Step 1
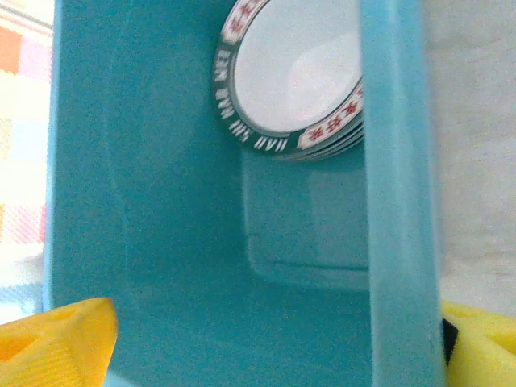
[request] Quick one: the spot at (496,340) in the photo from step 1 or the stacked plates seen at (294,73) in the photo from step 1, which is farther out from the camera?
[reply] The stacked plates seen at (294,73) in the photo from step 1.
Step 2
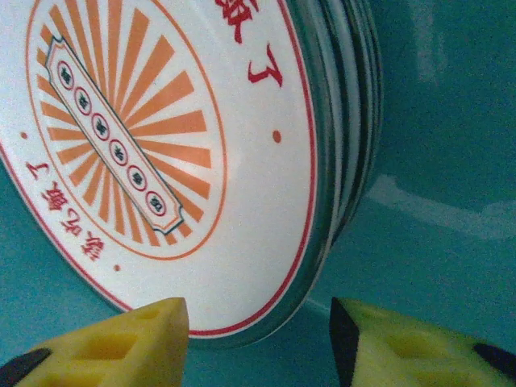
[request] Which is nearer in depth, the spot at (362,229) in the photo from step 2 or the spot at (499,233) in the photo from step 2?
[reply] The spot at (499,233) in the photo from step 2.
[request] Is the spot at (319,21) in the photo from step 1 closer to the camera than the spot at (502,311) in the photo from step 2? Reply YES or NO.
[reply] NO.
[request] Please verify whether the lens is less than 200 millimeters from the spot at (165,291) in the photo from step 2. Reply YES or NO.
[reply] YES.
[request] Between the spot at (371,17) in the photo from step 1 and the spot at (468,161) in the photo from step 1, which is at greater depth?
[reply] The spot at (468,161) in the photo from step 1.
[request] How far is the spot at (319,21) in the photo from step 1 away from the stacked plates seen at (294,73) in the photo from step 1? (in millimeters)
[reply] 46 millimeters.
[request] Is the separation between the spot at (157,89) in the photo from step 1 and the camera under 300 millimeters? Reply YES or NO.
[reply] YES.
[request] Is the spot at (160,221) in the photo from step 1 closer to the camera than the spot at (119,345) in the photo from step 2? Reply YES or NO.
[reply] NO.
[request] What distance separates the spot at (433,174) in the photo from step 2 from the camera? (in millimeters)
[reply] 120 millimeters.
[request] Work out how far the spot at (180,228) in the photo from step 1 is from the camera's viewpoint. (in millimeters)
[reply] 252 millimeters.
